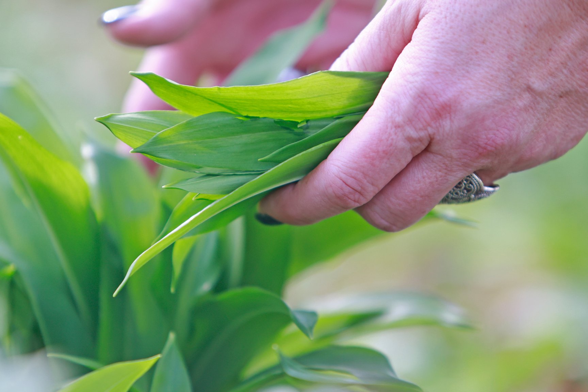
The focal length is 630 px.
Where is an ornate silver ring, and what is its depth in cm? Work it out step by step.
Pixel: (469, 191)
Endpoints: (439, 203), (498, 185)
Span in pixels = sqrt((498 - 439)**2 + (203 - 185)**2) = 62 px
Real span ~ 2.3 cm
Depth = focal length * real span / span in pixels = 630 * 2.3 / 62 = 23.4 cm
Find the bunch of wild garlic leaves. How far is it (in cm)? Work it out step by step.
Pixel: (241, 140)
Endpoints: (159, 163), (385, 77)
Span in pixels = sqrt((385 - 159)**2 + (163 - 77)**2) = 242 px
Real span ~ 8.0 cm
Depth = focal length * real span / span in pixels = 630 * 8.0 / 242 = 20.8 cm
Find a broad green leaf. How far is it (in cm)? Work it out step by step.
Pixel: (276, 96)
Endpoints: (133, 75), (376, 94)
Span in pixels = sqrt((376 - 133)**2 + (94 - 75)**2) = 244 px
Real span ~ 8.0 cm
Depth = focal length * real span / span in pixels = 630 * 8.0 / 244 = 20.7 cm
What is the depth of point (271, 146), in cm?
21.3
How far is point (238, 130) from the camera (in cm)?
21.0
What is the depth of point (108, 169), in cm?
26.1
